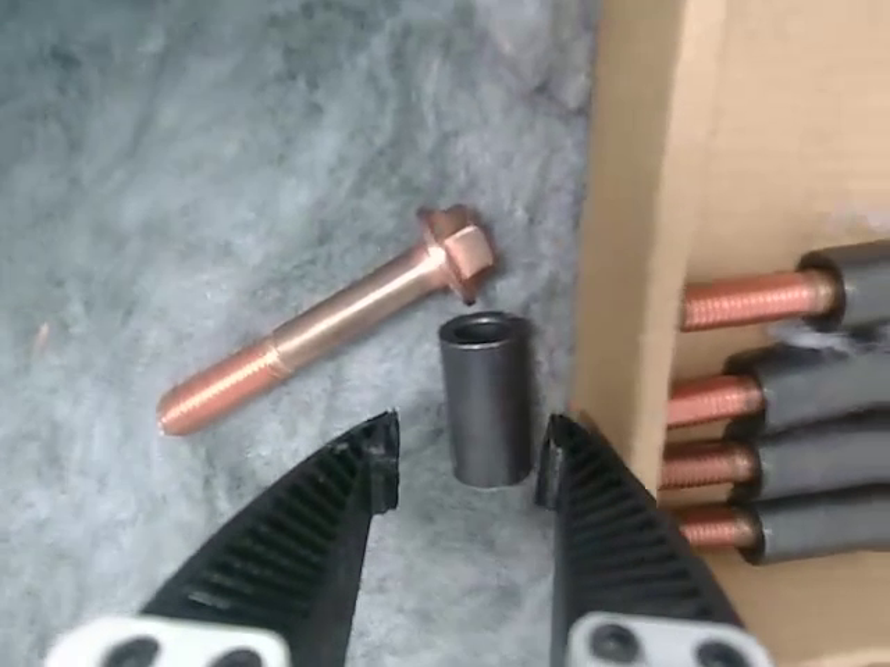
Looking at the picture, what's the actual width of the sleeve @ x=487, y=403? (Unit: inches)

approximately 0.7 in

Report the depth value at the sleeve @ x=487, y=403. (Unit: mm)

approximately 124 mm

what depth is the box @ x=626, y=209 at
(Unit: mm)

approximately 101 mm

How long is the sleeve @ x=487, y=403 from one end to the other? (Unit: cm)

approximately 3.6 cm

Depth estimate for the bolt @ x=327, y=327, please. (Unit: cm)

approximately 12.1 cm

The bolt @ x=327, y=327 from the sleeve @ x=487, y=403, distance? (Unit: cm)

approximately 3.5 cm

